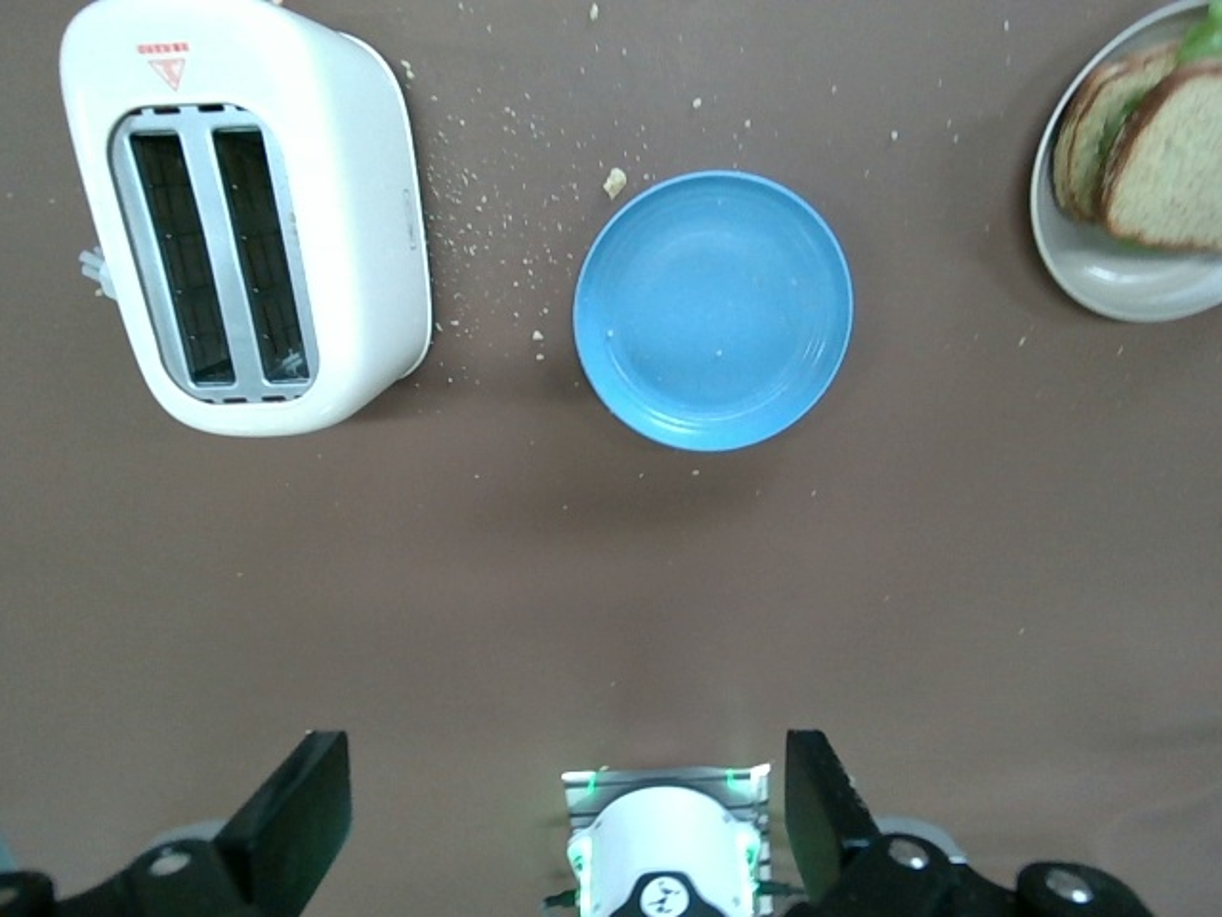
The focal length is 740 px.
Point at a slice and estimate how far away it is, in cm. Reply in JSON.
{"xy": [1159, 195], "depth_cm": 46.3}
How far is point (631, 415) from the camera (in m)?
0.555
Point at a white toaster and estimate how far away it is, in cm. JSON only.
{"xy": [243, 132], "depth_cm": 36.9}
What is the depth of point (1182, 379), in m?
0.559
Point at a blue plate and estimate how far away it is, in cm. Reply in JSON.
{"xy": [715, 287], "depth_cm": 53.4}
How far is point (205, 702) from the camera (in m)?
0.684
